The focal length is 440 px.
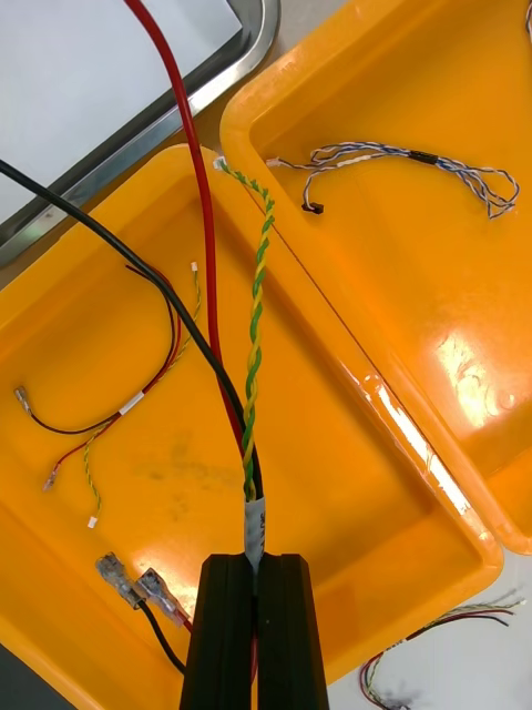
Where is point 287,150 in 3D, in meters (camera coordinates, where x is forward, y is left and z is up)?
(0.284, -0.020, 0.133)

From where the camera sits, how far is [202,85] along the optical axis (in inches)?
9.95

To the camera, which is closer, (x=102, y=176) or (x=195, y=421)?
(x=102, y=176)

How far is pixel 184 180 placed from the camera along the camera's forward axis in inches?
9.03

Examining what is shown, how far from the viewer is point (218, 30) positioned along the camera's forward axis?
26.5 centimetres

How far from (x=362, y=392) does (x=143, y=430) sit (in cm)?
16.5

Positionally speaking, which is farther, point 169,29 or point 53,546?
point 53,546

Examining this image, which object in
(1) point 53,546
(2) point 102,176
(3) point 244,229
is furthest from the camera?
(1) point 53,546

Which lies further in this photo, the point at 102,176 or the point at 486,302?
the point at 486,302

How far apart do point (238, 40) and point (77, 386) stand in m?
0.251

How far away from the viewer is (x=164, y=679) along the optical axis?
0.367 meters

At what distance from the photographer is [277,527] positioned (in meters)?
0.350

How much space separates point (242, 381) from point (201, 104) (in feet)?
0.590

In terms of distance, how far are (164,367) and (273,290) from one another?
0.095 m

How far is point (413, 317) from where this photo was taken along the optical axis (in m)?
0.314

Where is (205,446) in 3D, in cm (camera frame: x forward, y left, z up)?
(33.1, 3.9, -6.9)

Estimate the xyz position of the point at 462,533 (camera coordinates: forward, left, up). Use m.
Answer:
(0.285, -0.136, -0.117)

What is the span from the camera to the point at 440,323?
0.315 meters

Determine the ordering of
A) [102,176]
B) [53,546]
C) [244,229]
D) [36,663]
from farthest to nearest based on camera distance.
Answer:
[53,546] > [36,663] > [102,176] > [244,229]

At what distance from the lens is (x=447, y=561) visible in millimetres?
307

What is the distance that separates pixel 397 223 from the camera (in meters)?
0.298

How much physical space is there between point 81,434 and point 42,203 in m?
0.164

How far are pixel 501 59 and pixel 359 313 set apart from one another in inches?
7.61
